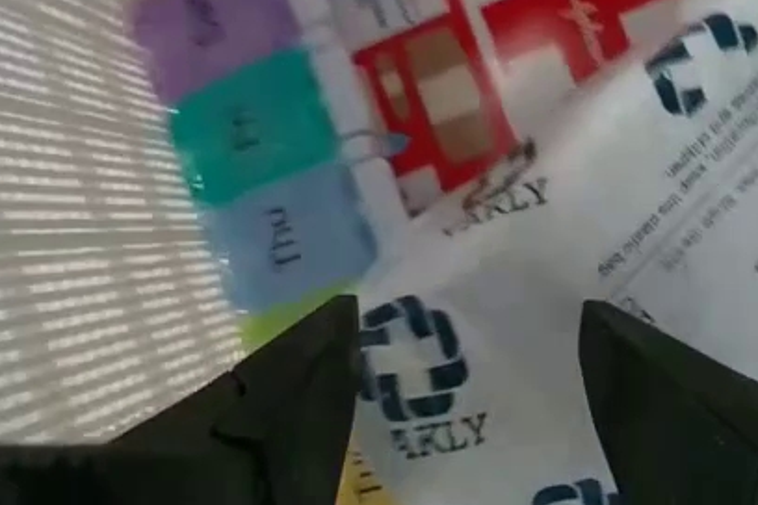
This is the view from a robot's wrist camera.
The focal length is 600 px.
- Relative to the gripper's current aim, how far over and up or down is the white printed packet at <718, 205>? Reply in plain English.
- Move 5 cm right and 2 cm up to align with the white printed packet at <718, 205>.
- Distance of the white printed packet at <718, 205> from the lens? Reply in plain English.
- Estimated at 12 cm.
